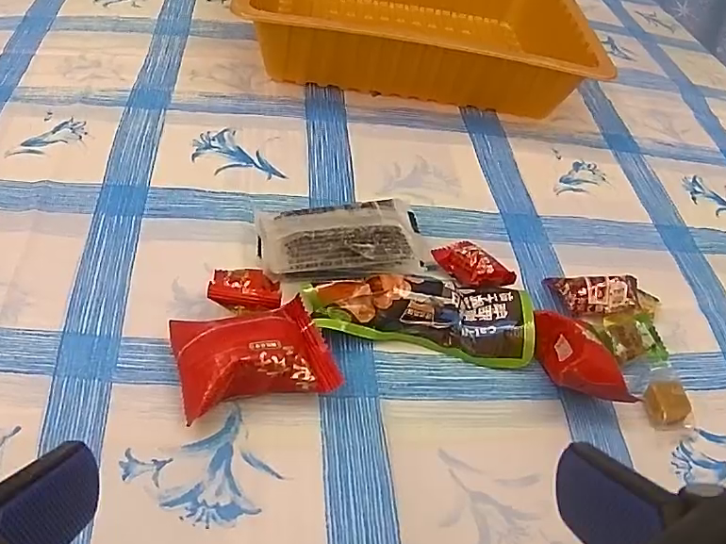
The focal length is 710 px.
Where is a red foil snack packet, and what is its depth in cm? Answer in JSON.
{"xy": [276, 351], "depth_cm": 29.2}
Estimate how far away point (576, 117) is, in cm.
52.5
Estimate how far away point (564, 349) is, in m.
0.32
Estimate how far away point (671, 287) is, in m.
0.40
